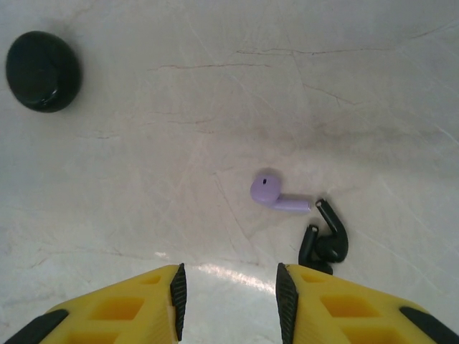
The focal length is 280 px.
Q: What's the approach-axis offset to the lavender earbud from the fingertips? Tell me briefly.
A: Looks like 6.0cm.
Q: State the lateral offset of the lavender earbud with respect to the gripper tips. Tell me briefly.
A: Roughly 1.9cm right for the lavender earbud.
